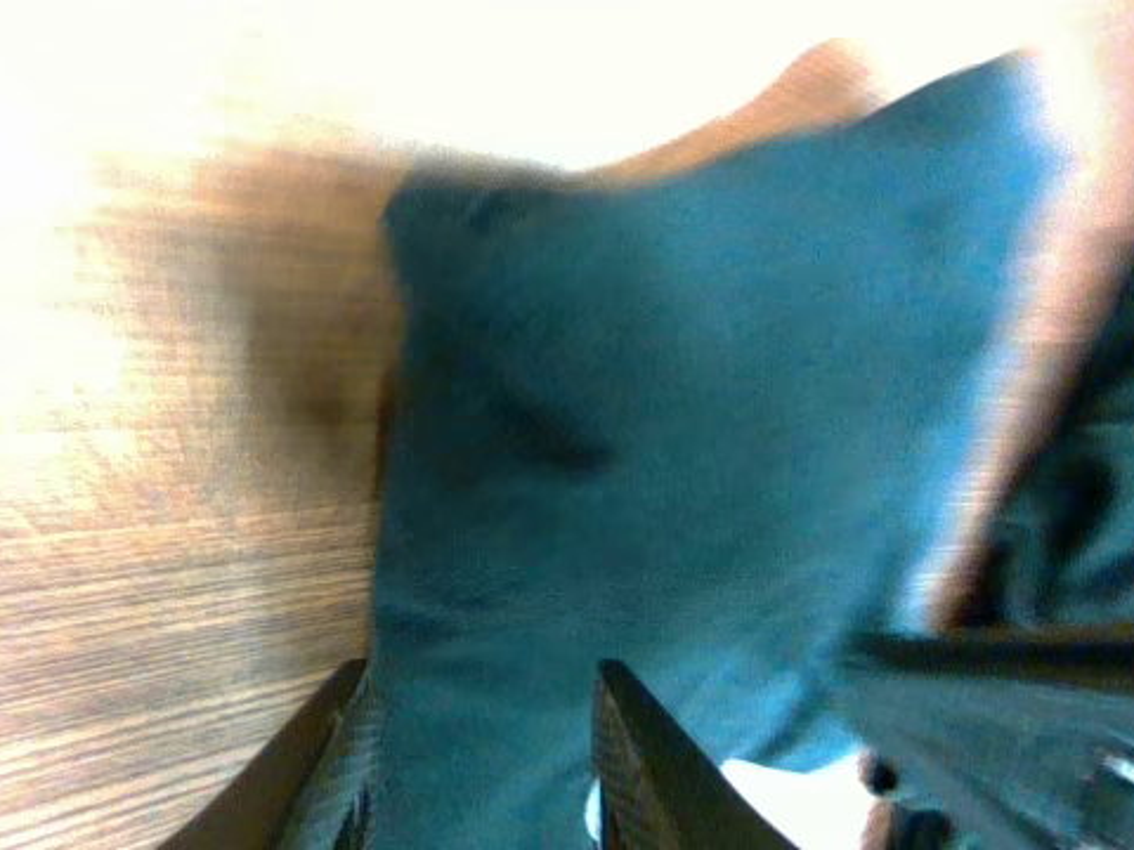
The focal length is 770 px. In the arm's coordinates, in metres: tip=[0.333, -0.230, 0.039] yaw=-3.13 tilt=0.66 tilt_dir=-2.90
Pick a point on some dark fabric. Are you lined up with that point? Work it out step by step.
Dark fabric: pixel (695, 364)
Spot straight below the gripper: (306, 542)
Offset right in the picture ≈ 0.099 m
Offset up in the picture ≈ 0.020 m
Picture right, in the arm's axes = (cos(yaw), sin(yaw)) = (cos(-3.13), sin(-3.13)) = (-1.000, -0.012)
Picture up, in the arm's axes = (-sin(yaw), cos(yaw)) = (0.012, -1.000)
Move = offset right × picture right + offset up × picture up = 0.099 × (-1.000, -0.012) + 0.020 × (0.012, -1.000) = (-0.099, -0.021) m
Target = tip + move = (0.333, -0.230) + (-0.099, -0.021) = (0.234, -0.251) m
Length of the move = √((-0.099)² + (-0.021)²) = 0.101 m
Lined up (within 0.02 m)? 0.101 ≥ 0.02, so no
